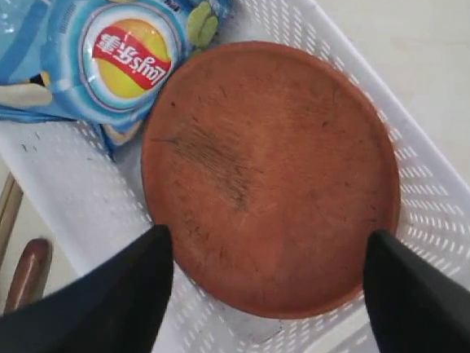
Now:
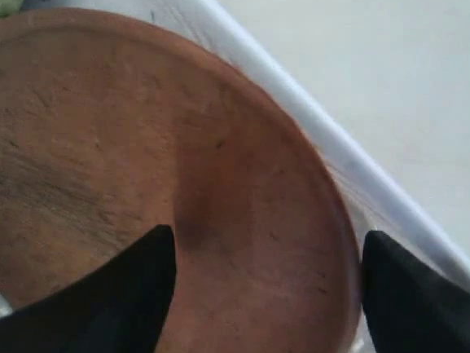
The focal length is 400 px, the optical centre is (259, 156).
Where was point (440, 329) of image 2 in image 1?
on the gripper
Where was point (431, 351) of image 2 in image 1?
on the gripper
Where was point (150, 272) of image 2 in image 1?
on the gripper
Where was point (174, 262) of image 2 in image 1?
on the gripper
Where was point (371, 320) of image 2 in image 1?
on the gripper
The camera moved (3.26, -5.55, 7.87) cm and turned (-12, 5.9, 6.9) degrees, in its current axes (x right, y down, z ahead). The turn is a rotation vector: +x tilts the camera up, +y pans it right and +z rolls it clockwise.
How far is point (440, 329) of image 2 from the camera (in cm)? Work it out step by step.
Match in image 1: it moves with the camera, so can't triangulate
Depth by eye ~ 7.2 cm
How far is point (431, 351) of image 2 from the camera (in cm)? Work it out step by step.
Match in image 1: it moves with the camera, so can't triangulate
Depth by eye ~ 7.6 cm
